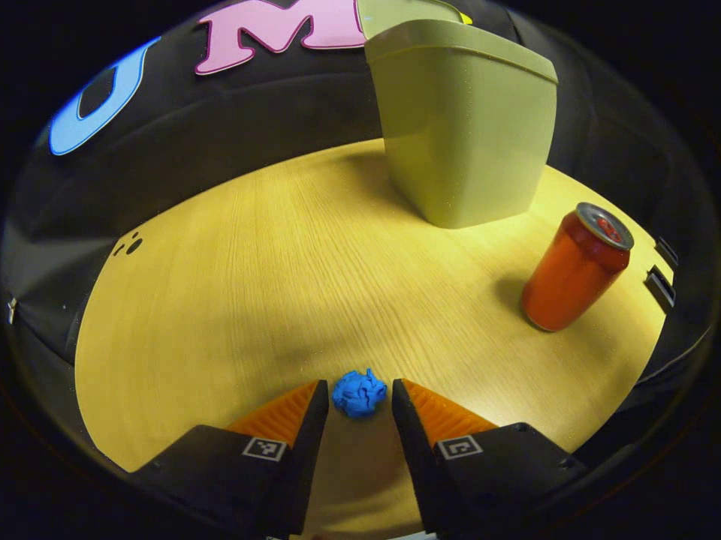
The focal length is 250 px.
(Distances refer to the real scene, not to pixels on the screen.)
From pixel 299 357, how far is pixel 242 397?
6.4 centimetres

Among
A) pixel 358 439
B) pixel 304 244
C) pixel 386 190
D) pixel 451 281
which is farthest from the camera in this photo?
pixel 386 190

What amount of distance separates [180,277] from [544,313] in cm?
41.2

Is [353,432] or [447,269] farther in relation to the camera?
[447,269]

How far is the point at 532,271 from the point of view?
207mm

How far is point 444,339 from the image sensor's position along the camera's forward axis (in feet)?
0.569

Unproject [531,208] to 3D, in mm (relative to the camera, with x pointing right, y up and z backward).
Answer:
(254, 105, -282)

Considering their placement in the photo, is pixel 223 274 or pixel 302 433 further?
pixel 223 274

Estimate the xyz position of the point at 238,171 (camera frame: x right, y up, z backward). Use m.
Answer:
(-0.282, 0.264, -0.467)

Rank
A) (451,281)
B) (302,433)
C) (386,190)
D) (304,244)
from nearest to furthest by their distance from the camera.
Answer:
1. (302,433)
2. (451,281)
3. (304,244)
4. (386,190)

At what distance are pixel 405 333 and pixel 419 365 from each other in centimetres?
3.2

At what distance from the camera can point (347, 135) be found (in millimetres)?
498

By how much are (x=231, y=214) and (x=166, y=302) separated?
0.205 metres

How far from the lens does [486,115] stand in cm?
14.8

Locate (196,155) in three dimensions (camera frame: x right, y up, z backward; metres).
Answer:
(-0.343, 0.279, -0.366)

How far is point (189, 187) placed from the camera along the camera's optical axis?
43.0 cm

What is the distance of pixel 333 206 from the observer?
1.076 feet

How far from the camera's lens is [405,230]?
0.891 ft

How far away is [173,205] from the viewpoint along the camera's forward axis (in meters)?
0.445

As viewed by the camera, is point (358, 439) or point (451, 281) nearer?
point (358, 439)

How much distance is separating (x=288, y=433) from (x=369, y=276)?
0.173 meters

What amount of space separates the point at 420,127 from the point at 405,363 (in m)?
0.250

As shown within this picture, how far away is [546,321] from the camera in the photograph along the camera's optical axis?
15.0cm
